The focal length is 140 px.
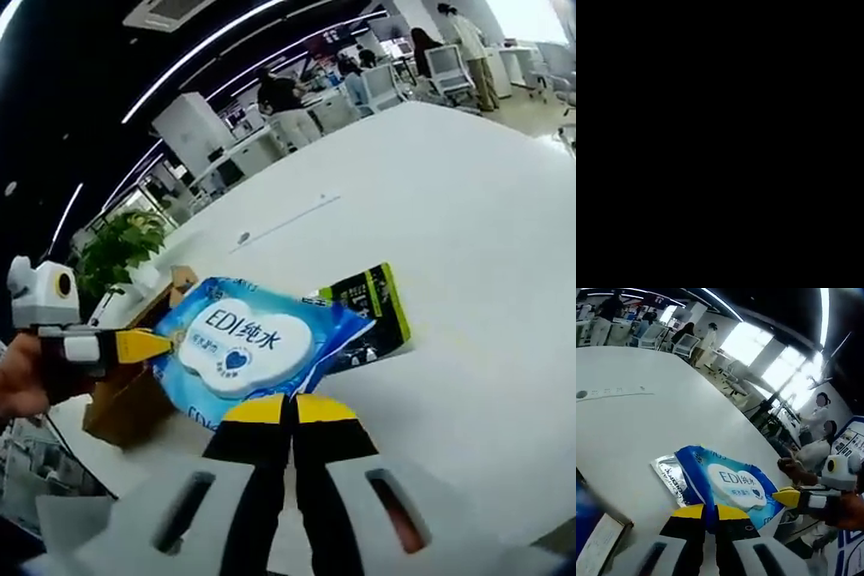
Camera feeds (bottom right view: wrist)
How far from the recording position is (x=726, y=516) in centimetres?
8.3

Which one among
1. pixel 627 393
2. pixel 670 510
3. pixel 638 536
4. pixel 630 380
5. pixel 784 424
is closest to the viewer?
pixel 638 536

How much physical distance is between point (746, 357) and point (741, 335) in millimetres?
882

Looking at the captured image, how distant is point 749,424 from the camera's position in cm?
67.2

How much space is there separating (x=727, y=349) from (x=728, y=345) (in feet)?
0.43

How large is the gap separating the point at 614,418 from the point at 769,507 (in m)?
0.36

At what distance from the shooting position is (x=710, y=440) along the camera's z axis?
0.39 metres

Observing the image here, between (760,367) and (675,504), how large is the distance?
432.7 cm

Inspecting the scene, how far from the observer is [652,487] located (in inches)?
7.89

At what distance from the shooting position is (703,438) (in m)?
0.38

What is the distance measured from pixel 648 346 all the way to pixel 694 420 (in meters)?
2.38

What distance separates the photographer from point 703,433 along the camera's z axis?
0.40 meters

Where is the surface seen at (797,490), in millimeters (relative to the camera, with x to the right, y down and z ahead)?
(129, 93, 180)

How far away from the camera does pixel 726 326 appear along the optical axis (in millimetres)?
3692

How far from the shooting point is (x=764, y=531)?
0.842 feet

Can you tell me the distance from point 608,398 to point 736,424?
0.49 meters

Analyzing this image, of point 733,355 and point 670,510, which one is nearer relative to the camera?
point 670,510

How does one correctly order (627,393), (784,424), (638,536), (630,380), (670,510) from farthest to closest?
(784,424) > (630,380) > (627,393) > (670,510) > (638,536)

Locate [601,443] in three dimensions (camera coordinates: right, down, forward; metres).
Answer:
(-0.231, 0.016, 0.187)

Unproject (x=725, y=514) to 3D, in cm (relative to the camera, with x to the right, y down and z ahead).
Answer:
(0.5, 6.1, 8.6)

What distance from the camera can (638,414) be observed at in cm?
29.7

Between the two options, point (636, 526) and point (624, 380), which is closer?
point (636, 526)
